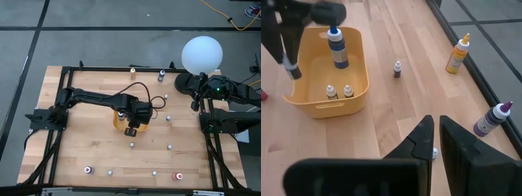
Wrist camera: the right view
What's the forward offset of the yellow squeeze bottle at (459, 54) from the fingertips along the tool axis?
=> Around 0.356 metres to go.
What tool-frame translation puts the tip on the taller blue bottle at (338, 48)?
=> 0.182 metres left, 0.022 metres up and 0.305 metres forward, relative to the hand.
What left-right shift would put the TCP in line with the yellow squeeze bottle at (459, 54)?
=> About 0.096 metres right.
